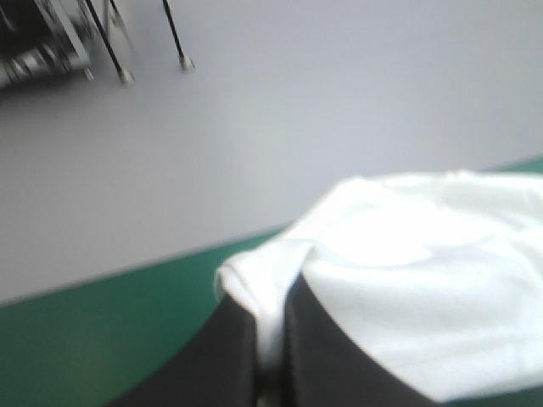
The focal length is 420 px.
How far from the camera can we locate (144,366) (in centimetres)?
45.9

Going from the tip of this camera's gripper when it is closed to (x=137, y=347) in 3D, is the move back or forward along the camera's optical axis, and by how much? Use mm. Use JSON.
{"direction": "forward", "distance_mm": 358}

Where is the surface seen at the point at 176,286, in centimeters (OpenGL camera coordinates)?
(-11.5, -13.1, -53.0)

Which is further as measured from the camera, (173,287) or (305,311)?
(173,287)

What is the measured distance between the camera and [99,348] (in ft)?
1.581

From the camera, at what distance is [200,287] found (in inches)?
20.65

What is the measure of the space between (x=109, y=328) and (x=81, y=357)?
4.0 centimetres

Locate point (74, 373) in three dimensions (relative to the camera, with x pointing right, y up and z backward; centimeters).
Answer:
(-21.2, -21.0, -46.4)

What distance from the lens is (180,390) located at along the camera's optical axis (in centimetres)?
6.2

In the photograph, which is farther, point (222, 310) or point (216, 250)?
point (216, 250)

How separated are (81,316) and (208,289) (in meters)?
0.157

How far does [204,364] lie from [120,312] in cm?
49.0

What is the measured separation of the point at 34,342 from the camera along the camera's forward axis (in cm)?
49.9

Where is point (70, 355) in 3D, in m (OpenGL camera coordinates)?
(-0.223, -0.197, -0.480)

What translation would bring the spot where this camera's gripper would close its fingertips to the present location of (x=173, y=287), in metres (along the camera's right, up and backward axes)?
(-0.120, -0.101, -0.408)

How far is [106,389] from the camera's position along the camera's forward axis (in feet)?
1.468

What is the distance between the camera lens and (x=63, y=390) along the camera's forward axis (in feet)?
1.485

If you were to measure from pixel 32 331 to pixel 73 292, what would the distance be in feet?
0.201

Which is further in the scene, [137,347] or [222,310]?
[137,347]

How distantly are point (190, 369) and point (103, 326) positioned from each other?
490 millimetres

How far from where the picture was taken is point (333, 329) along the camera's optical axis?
0.265ft

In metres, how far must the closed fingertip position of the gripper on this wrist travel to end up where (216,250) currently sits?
0.449

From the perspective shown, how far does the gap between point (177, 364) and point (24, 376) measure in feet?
1.660

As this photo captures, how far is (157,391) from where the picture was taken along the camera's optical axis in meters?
0.063
